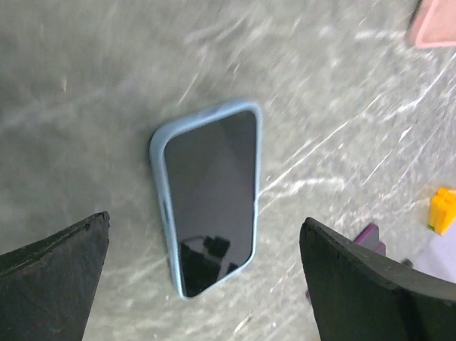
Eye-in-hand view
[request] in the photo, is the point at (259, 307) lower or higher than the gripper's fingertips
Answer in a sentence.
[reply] In the photo, the point at (259, 307) appears lower than the gripper's fingertips.
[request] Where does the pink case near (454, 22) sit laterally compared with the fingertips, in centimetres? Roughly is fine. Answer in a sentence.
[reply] Relative to the jaws, the side-to-side position of the pink case near (454, 22) is 24 cm to the right.
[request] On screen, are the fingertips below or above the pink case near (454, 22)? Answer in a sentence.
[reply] The fingertips appear below the pink case near (454, 22) in the image.
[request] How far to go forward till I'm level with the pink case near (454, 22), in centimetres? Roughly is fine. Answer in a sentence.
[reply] Depth-wise, along the approach, the pink case near (454, 22) lies in front of the fingers by 25 cm.
